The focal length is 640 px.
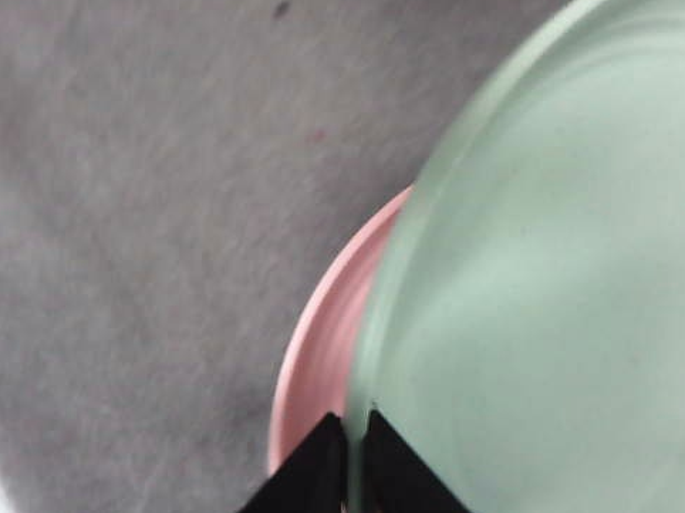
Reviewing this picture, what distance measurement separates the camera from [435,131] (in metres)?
0.225

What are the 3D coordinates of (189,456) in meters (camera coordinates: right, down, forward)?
(-0.052, 0.069, 0.219)

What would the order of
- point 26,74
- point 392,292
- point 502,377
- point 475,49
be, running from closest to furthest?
point 392,292 < point 502,377 < point 26,74 < point 475,49

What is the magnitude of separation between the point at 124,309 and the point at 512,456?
13.2cm

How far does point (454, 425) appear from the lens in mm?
146

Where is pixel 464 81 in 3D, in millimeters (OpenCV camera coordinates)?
(42, -61, 226)

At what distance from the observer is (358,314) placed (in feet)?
0.690

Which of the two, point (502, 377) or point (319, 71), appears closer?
point (502, 377)

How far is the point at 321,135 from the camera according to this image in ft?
0.721

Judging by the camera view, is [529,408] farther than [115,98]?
No

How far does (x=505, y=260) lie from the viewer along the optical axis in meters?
0.145

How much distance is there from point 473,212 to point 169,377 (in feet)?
0.422

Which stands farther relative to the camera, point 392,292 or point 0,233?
point 0,233

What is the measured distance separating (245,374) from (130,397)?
3.9 centimetres

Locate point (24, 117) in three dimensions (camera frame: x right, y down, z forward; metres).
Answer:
(-0.100, -0.044, 0.206)

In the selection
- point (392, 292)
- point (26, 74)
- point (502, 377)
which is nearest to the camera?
point (392, 292)

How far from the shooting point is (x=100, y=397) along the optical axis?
0.213 meters

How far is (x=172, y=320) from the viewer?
0.708 feet

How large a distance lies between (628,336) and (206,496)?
14.7 cm

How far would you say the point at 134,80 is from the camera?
21.0cm

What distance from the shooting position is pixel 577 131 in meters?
0.140

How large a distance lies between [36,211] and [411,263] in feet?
0.469

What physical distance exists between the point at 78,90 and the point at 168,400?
0.105 m
